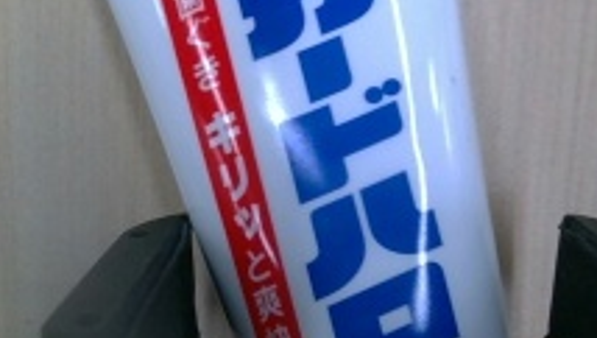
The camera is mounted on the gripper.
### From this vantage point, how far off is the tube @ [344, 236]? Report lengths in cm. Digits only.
8.5

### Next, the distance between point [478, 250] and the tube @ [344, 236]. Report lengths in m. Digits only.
0.018

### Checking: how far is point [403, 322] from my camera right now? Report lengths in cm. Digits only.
8.4

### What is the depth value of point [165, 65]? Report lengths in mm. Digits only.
90

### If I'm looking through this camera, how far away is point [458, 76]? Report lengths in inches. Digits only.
3.2

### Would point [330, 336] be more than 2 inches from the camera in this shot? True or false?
True

